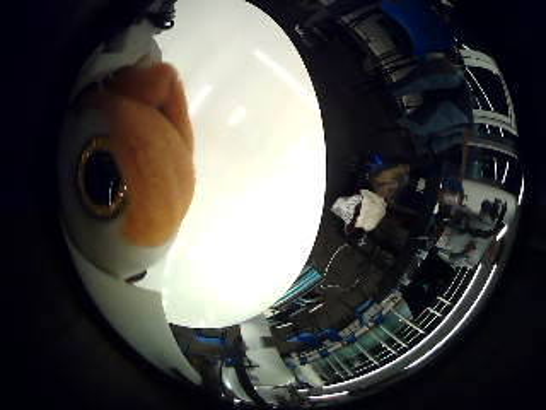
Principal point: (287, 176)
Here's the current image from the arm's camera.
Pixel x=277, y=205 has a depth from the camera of 20.5 cm.
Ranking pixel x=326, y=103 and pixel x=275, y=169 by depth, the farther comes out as pixel x=326, y=103.
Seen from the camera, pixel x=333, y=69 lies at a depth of 101.5 cm.
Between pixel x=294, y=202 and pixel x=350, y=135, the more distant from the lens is pixel x=350, y=135.
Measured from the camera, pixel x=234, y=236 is 18.8 cm away.
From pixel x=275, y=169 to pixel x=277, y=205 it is 5.9 cm.
